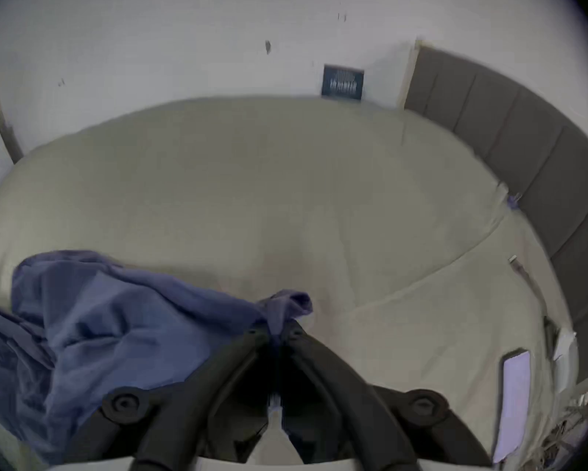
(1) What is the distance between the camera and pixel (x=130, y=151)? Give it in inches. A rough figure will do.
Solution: I'd say 14 in.
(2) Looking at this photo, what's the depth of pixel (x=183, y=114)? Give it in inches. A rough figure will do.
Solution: Estimated at 20 in.
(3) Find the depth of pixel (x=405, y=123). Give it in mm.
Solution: Around 545 mm.
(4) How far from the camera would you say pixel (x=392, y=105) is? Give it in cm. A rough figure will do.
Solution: 78 cm, roughly.
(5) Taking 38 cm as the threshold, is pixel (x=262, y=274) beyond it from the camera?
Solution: No.
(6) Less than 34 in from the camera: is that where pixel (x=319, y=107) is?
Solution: Yes.
